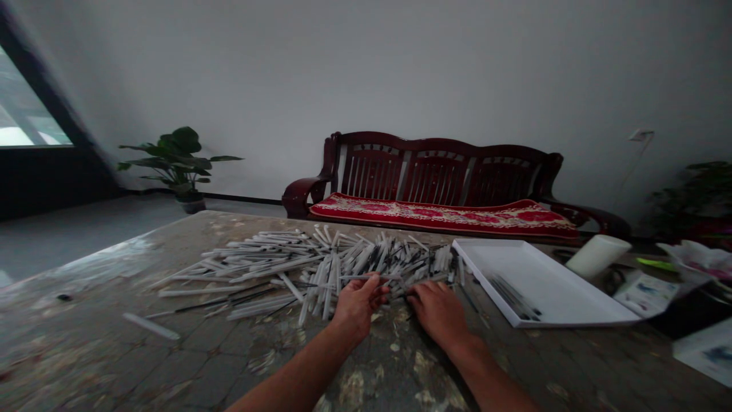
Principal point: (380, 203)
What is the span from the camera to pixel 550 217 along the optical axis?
117.7cm

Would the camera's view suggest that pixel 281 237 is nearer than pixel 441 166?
Yes

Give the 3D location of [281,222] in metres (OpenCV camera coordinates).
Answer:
(-0.361, 0.094, 0.659)

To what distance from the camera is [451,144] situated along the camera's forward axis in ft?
4.403

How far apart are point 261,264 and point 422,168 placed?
1279mm

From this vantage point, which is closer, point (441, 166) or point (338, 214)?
point (338, 214)

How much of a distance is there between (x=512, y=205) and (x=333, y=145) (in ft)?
4.911

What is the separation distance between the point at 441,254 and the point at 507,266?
0.605 feet

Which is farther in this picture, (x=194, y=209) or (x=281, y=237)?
(x=194, y=209)

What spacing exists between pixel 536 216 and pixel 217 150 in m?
2.504

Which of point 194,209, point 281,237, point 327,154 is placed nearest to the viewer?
point 281,237

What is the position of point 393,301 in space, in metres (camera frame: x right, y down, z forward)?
(0.029, 0.271, 0.373)

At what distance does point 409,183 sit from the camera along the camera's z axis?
4.727 feet

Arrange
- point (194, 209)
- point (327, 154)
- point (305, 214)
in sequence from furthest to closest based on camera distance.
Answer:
point (194, 209) > point (327, 154) > point (305, 214)

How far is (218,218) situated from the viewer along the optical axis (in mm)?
652

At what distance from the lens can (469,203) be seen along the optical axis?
147.3 centimetres

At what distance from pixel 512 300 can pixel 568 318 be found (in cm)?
9.7

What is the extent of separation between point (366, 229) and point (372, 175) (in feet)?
2.837

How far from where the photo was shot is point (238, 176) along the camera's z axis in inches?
58.76

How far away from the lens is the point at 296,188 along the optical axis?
971mm

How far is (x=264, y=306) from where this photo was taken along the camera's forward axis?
1.123ft

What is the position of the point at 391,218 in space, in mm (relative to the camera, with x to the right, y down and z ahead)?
(62, 114, 1006)

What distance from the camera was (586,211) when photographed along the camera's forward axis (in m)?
1.103
